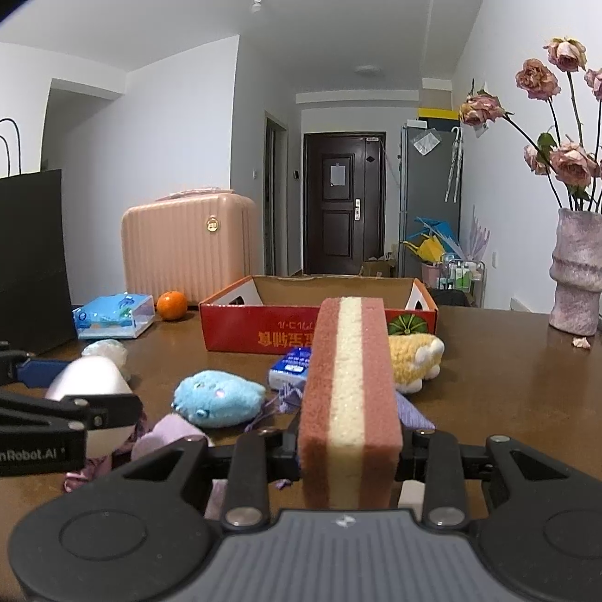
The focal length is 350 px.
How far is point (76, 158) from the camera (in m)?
2.661
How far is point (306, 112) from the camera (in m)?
4.252
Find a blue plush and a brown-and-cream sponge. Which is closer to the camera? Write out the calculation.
Blue plush: at (219, 398), depth ≈ 29.2 cm
Brown-and-cream sponge: at (351, 394), depth ≈ 10.6 cm
Compare the depths: 10.6 < 29.2
Closer: brown-and-cream sponge
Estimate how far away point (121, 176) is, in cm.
270.0
